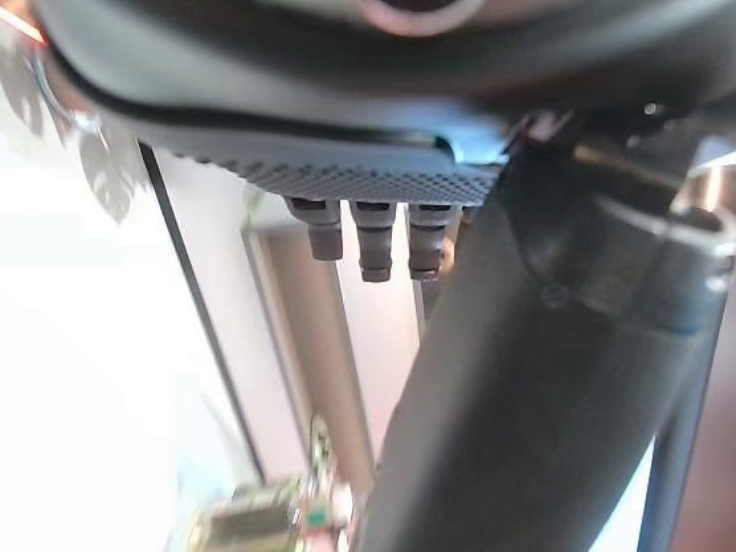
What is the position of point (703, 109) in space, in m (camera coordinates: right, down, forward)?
(0.043, -0.021, 0.050)

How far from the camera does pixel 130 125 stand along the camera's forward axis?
0.220 feet

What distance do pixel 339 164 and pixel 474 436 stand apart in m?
0.051

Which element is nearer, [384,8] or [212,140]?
[384,8]

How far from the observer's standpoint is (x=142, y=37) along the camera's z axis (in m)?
0.053

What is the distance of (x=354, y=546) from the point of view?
9.0 cm

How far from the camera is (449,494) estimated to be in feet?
0.213

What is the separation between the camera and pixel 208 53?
5.3 centimetres

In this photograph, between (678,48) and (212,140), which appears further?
(212,140)

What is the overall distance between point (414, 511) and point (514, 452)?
0.078 feet

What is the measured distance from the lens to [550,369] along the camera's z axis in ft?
0.182

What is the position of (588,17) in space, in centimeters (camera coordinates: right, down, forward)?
(2.5, -2.9, 4.5)

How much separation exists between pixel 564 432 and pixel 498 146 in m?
0.044

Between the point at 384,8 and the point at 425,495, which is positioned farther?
the point at 425,495

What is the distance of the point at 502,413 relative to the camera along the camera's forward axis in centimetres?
5.9

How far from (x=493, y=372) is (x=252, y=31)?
54mm

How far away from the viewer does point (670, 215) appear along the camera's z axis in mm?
50

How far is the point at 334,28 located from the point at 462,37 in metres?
0.015

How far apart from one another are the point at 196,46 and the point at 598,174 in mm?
53

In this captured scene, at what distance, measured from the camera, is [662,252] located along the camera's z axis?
50 millimetres

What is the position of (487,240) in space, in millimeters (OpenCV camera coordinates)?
(19, -6, 61)
